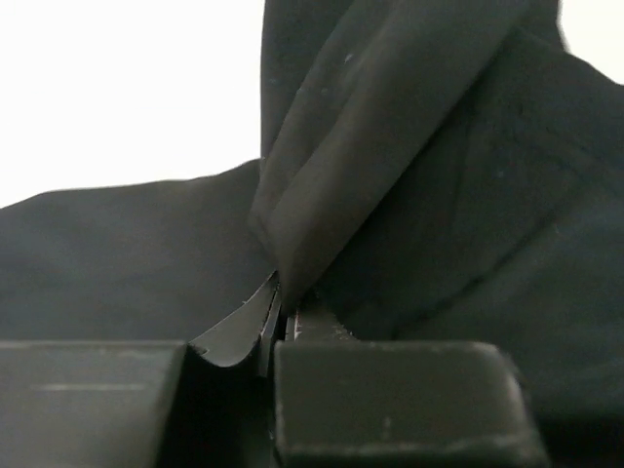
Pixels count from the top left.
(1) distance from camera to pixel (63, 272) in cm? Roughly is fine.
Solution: 17 centimeters
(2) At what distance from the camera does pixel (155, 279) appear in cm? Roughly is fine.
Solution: 18 centimeters
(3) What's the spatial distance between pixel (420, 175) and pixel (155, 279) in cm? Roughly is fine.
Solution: 13 centimeters
